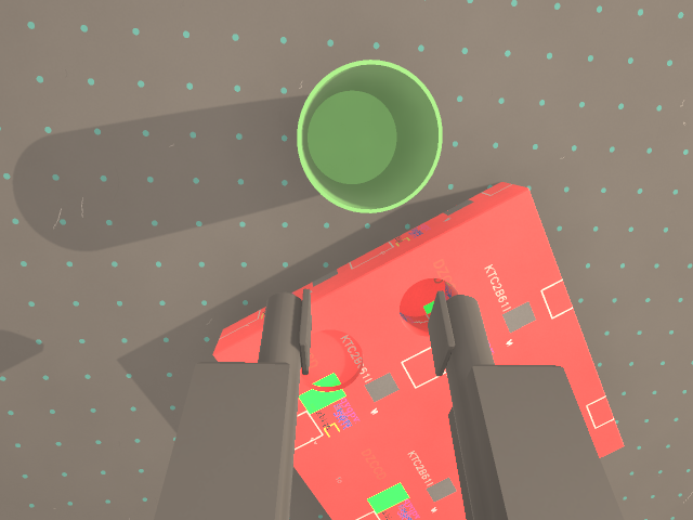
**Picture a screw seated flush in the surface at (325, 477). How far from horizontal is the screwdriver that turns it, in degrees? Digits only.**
90

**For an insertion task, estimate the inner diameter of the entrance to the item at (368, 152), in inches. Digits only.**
1.6

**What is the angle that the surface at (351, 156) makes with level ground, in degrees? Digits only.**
0

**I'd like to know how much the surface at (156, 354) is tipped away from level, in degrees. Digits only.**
0

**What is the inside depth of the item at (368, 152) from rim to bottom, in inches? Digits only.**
1.9

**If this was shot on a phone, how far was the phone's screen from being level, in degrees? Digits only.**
18

